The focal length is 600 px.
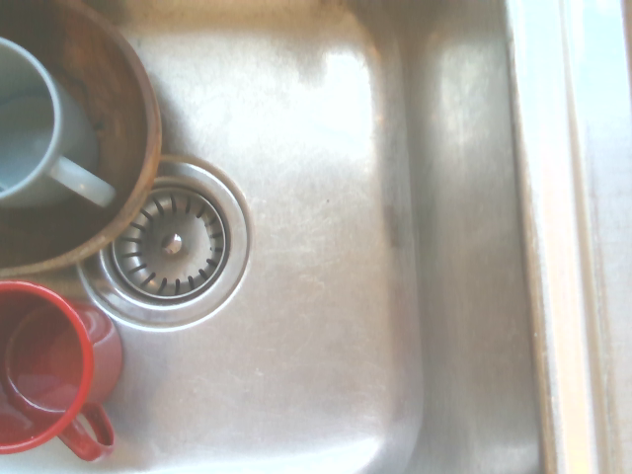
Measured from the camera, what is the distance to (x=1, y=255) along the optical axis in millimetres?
353

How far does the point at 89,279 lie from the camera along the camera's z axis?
0.38m

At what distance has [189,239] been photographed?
1.257 feet

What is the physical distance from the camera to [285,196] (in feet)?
1.26

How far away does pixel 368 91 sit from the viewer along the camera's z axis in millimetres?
388

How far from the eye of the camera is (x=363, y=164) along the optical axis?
0.39m

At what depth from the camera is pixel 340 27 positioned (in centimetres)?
38.8

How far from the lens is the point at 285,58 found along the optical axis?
389 millimetres

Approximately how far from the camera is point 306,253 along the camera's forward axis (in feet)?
1.25
